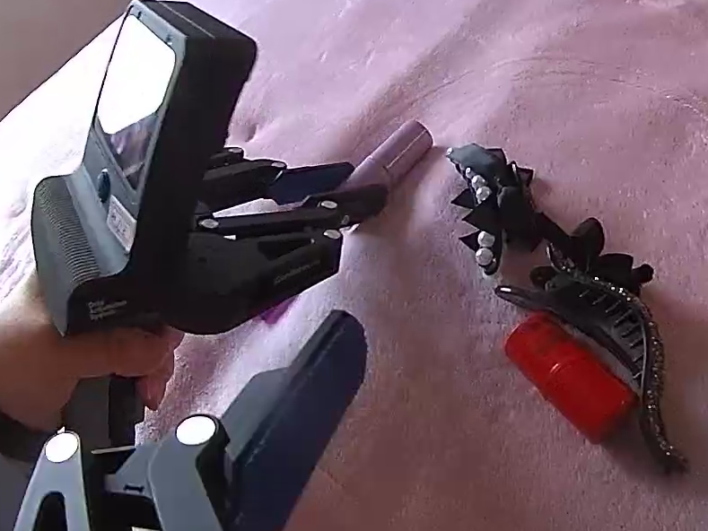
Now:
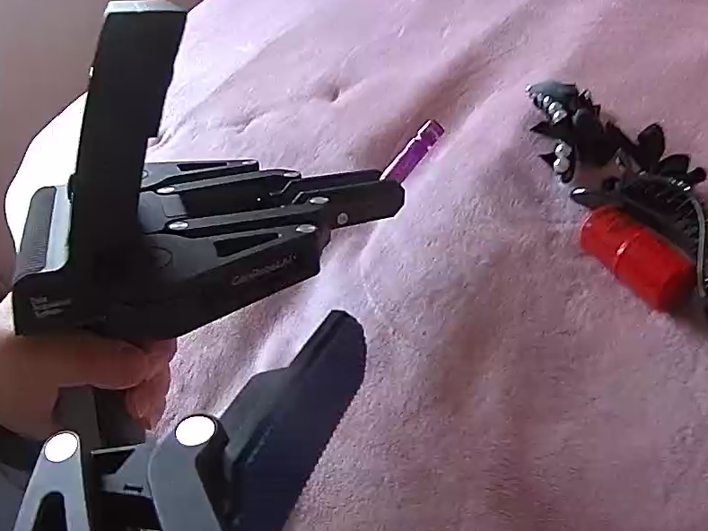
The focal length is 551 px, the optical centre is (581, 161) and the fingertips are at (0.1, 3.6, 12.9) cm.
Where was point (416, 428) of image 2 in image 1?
out of view
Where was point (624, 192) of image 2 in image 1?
[555, 296]
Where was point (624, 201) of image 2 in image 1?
[555, 308]
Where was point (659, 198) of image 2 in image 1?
[597, 306]
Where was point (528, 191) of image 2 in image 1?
[449, 281]
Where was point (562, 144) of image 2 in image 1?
[484, 232]
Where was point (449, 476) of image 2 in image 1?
out of view
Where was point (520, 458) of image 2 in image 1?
out of view
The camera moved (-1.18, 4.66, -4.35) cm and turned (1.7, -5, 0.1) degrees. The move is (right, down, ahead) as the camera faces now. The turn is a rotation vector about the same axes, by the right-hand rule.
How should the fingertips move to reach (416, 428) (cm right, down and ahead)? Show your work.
Same point in image 1: out of view, so can't triangulate
Estimated depth ≈ 19.4 cm
Right of the camera ≈ -6.6 cm
Down from the camera ≈ 10.7 cm
From the fingertips = (right, down, depth) − fingertips = (-6.6, 10.7, 19.4) − (0.1, 3.6, 12.9) = (-6.7, 7.1, 6.5) cm
Is that point where the fingertips would close? no
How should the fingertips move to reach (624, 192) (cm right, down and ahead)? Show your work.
Same point in image 1: (555, 296)
Lens distortion: small
With the camera's turn undone = (555, 296) rotated by (-1.7, 5, -0.1) degrees = (603, 313)
Parallax in y = 313 − 192 = 121 px
Pixels from centre = 313 − 161 = 152 px
Depth = (focal length × move down − pixels from centre × move ahead) ÷ parallax = (551 × 4.66 − 152 × (-4.35)) ÷ 121 = (2567.66 − (-661.2)) ÷ 121 = 3228.86 ÷ 121 = 26.7 cm
Right of the camera = (x − centre x) × depth ÷ focal length = (624 − 581) × 26.7 ÷ 551 = 2.1 cm
Down from the camera = (y − centre y) × depth ÷ focal length = (192 − 161) × 26.7 ÷ 551 = 1.5 cm
From the fingertips = (right, down, depth) − fingertips = (2.1, 1.5, 26.7) − (0.1, 3.6, 12.9) = (2.0, -2.1, 13.8) cm
Is that point where the fingertips would close? no
